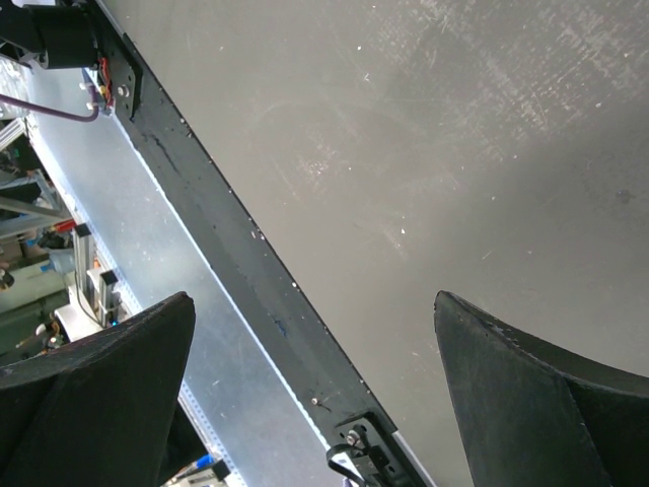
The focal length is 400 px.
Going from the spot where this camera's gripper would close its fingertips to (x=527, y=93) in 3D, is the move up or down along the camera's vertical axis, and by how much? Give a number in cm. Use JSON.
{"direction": "up", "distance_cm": 8.8}

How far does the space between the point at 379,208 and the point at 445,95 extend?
0.082 m

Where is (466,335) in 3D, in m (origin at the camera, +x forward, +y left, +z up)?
(0.117, -0.042, -0.026)

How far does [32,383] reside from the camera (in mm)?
68

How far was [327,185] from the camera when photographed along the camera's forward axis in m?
0.286

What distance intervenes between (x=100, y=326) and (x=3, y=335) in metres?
4.536

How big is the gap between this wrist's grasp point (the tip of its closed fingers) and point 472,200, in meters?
0.113

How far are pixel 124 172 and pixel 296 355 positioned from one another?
38.0 cm

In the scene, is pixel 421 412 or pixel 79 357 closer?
pixel 79 357

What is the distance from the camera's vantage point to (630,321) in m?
0.178

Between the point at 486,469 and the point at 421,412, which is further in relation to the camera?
the point at 421,412

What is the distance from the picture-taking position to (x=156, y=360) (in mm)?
112

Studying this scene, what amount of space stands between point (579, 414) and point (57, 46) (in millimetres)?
538

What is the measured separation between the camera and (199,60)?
343 millimetres

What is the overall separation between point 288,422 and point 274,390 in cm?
4.4

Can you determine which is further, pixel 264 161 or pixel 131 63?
pixel 131 63

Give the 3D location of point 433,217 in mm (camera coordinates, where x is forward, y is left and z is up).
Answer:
(232, -64, 17)

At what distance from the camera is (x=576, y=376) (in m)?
0.075

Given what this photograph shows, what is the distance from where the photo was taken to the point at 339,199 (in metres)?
0.282

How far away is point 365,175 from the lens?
257 mm

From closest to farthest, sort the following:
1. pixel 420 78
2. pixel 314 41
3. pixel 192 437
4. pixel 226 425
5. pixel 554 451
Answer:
1. pixel 554 451
2. pixel 420 78
3. pixel 314 41
4. pixel 226 425
5. pixel 192 437

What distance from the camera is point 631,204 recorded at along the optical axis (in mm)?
162

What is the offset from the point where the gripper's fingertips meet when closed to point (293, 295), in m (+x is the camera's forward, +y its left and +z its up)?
(0.217, 0.025, -0.025)

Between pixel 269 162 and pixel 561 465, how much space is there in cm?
28.9

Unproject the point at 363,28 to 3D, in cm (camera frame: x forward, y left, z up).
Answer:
(22.1, -2.2, 12.2)

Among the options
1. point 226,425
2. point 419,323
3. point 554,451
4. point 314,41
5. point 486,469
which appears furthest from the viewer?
point 226,425

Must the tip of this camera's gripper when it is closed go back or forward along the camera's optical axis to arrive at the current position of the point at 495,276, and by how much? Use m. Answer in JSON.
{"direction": "forward", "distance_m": 0.069}
